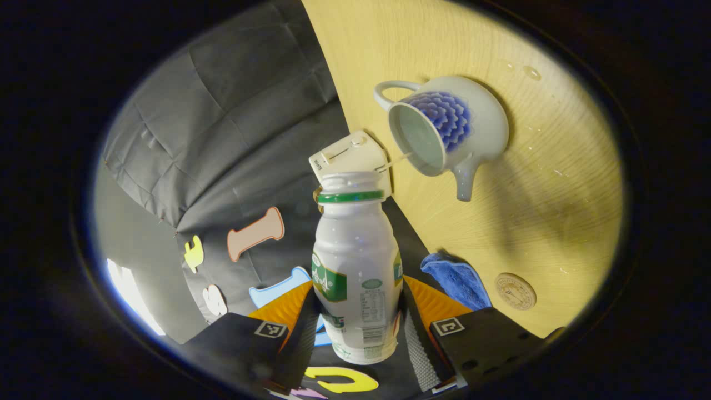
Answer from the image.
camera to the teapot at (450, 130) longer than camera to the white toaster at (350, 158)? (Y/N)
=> N
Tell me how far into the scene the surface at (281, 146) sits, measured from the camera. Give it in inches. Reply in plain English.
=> The range from the camera to the surface at (281, 146) is 28.4 in.
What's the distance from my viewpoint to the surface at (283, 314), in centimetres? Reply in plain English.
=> The surface at (283, 314) lies at roughly 7.9 cm from the camera.
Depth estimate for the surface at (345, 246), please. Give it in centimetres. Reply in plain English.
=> Along the camera's viewing axis, the surface at (345, 246) is 9.2 cm out.
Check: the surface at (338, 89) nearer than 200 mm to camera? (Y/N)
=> N
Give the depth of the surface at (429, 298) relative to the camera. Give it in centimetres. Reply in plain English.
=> The surface at (429, 298) appears at a camera distance of 9.7 cm.
